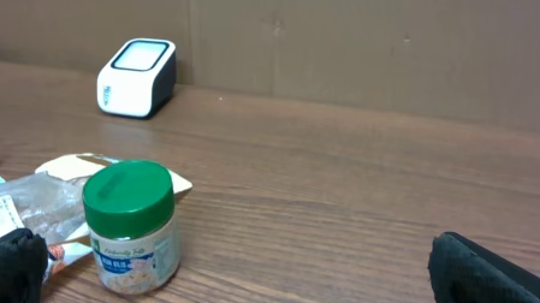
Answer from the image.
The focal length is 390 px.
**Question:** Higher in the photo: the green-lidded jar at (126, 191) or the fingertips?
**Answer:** the green-lidded jar at (126, 191)

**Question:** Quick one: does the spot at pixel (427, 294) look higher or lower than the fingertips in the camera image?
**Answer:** lower

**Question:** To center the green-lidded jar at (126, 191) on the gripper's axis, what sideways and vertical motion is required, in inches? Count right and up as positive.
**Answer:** [-3.5, -4.1]

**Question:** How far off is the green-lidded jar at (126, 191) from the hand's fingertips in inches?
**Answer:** 8.3

